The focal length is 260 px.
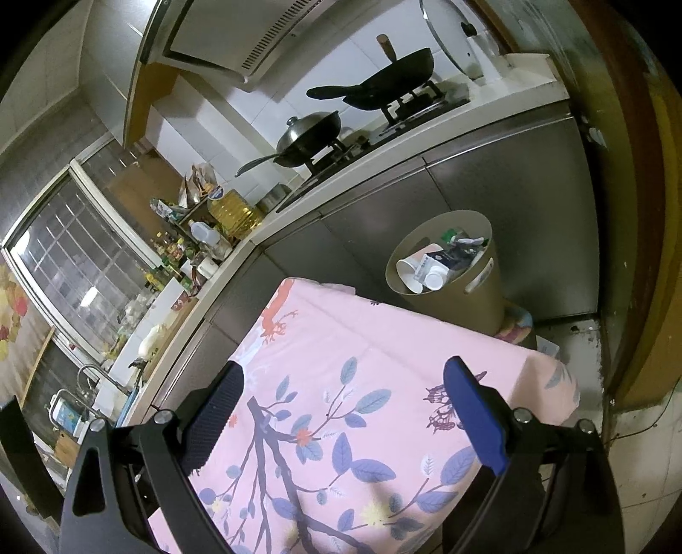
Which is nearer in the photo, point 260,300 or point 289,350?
point 289,350

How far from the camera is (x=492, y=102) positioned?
328 millimetres

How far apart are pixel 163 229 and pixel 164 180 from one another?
1.175 ft

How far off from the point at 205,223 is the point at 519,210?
136.1cm

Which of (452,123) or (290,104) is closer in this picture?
(452,123)

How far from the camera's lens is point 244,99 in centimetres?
101.8

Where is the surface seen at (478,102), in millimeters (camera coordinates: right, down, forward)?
(265, -372, 365)

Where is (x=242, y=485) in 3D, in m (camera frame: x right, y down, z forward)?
(-0.155, 0.297, 0.298)

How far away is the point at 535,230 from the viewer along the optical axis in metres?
0.492

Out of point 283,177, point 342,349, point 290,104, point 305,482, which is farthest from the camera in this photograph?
point 283,177

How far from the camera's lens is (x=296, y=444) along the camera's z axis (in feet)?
0.995

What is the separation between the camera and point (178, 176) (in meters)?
1.323

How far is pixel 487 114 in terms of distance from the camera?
351 mm

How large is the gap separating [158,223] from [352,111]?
1.225 meters

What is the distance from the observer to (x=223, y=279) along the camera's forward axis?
91.6cm

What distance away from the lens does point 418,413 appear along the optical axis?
9.41 inches

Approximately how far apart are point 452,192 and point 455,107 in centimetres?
20.3

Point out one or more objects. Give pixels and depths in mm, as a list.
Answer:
- small carton (448, 258): 365 mm
